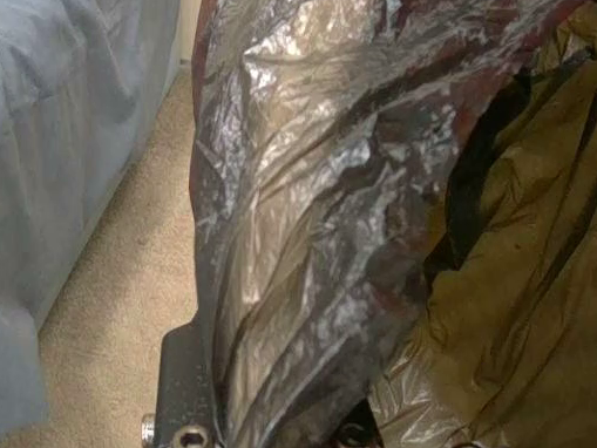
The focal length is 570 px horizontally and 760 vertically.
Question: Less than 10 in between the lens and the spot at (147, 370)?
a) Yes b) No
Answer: b

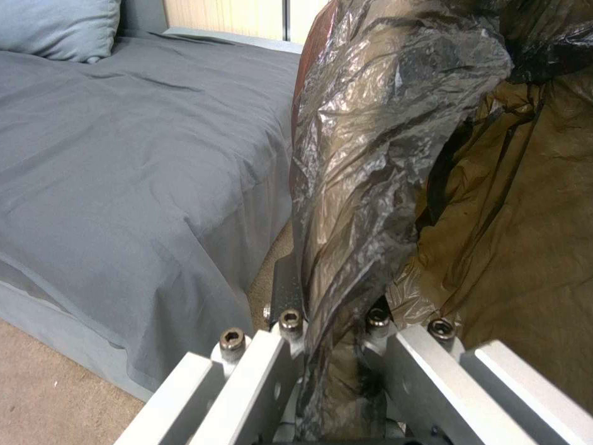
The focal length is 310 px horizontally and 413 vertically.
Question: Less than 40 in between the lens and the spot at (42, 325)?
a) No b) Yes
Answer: b

